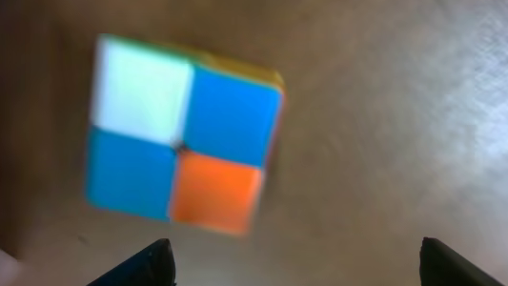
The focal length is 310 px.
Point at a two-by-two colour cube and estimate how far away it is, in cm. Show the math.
Location: (189, 104)
Opposite edges: (92, 118), (267, 152)
Size in pixels = sqrt((267 - 92)^2 + (152 - 118)^2) = 178 px
Actual size: about 5.0 cm
Distance from the camera = focal length * actual size / size in pixels = 310 * 5.0 / 178 = 8.7 cm
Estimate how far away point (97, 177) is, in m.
0.090
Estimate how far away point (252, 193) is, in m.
0.095
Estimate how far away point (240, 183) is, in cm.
9.4
